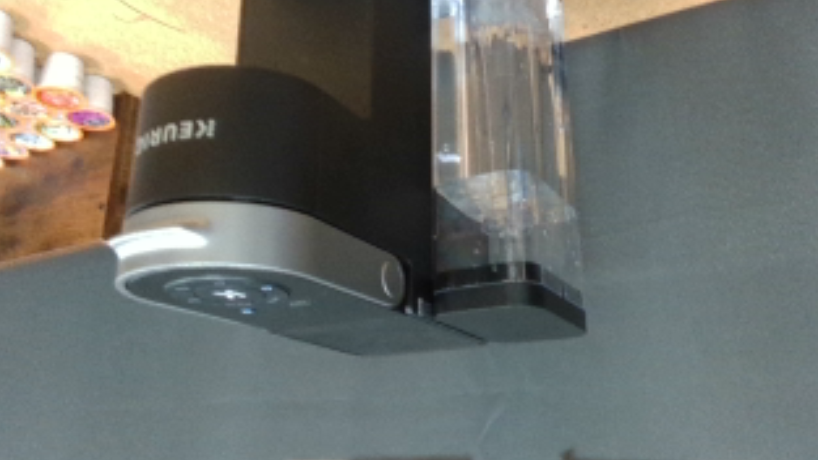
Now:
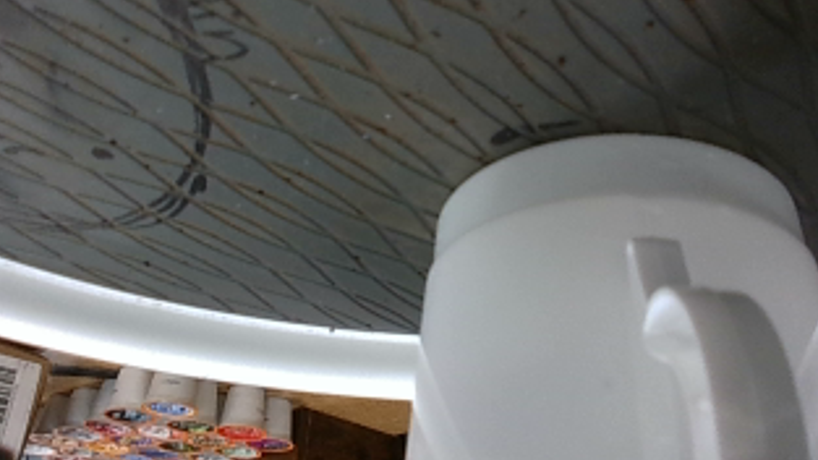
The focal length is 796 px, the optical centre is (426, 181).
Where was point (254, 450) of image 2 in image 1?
[75, 130]
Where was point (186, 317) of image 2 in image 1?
out of view
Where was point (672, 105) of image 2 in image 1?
out of view
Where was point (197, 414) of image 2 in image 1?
[14, 69]
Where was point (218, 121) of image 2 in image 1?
out of view
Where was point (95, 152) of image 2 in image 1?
out of view
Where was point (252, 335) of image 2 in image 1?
out of view
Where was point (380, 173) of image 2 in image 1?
out of view
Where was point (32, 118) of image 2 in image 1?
out of view
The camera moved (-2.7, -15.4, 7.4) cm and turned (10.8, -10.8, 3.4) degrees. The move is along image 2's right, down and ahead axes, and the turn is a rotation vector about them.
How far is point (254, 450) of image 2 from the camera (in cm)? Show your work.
Same point in image 1: (75, 130)
Lens distortion: small
Corrected for the turn = (75, 130) rotated by (-10.8, 10.8, -3.4) degrees = (243, 295)
Disparity in y = 295 − 450 = -155 px
Pixels from centre = 295 − 181 = 114 px
Depth = (focal length × move down − pixels from centre × move ahead) ÷ disparity = (796 × (-15.4) − 114 × 7.4) ÷ (-155) = (-12258.4 − 843.6) ÷ (-155) = -13102 ÷ (-155) = 84.5 cm
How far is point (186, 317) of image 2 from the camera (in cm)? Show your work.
Same point in image 1: out of view, so can't triangulate
Depth by eye ≈ 18.4 cm
